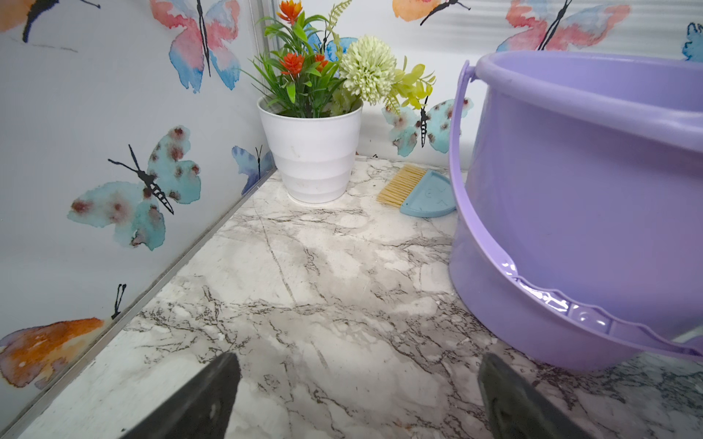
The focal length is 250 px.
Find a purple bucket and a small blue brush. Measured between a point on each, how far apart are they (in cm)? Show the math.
Purple bucket: at (585, 204), depth ≈ 11.2 cm
Small blue brush: at (418, 191), depth ≈ 35.7 cm
Difference across the image ≈ 3.7 cm
Depth difference = 35.7 - 11.2 = 24.5 cm
Distance = √(difference across the image² + depth difference²) = √(3.7² + 24.5²) = 24.8 cm
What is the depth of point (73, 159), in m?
0.21
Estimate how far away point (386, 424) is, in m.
0.16
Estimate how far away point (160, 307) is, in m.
0.22
